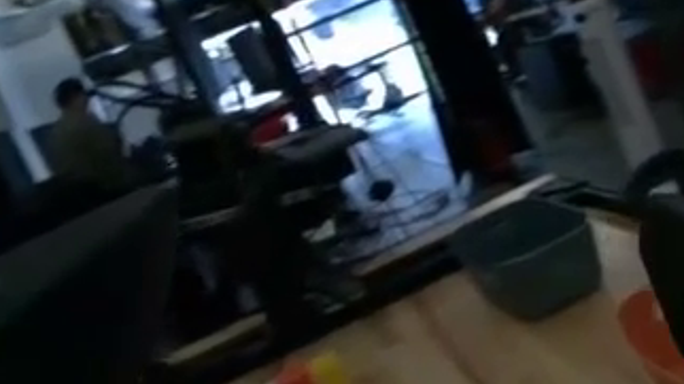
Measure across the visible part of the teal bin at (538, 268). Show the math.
Real size: about 11.5 cm
Edge pixels: (478, 284), (590, 228)
Size in pixels = sqrt((590 - 478)^2 + (284 - 228)^2) = 125 px
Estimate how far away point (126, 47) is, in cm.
501.1
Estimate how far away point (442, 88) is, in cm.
420.0
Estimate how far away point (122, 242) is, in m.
0.09
